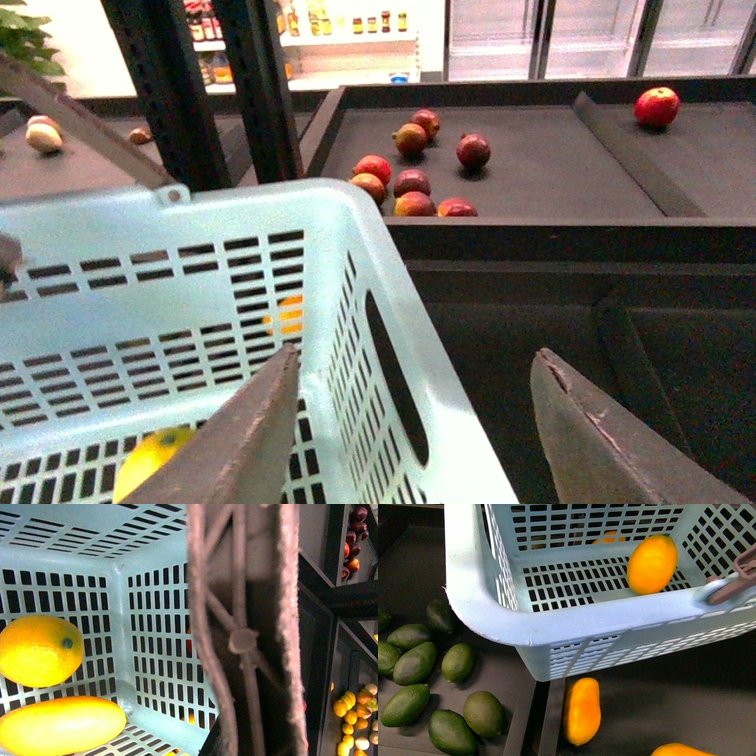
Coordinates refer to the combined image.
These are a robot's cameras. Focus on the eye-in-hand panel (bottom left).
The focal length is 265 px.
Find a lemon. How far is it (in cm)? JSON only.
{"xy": [39, 649], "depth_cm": 21.5}
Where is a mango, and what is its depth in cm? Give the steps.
Position in the image: (59, 725)
Opposite edges: (57, 698), (67, 754)
Size in the image = sqrt((67 - 57)^2 + (754 - 698)^2) = 57 px
True size ≈ 5.6 cm
Depth = focal length * true size / size in the image = 265 * 5.6 / 57 = 26.0 cm
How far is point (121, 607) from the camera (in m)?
0.326
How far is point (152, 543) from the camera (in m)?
0.253
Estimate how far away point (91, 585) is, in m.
0.301
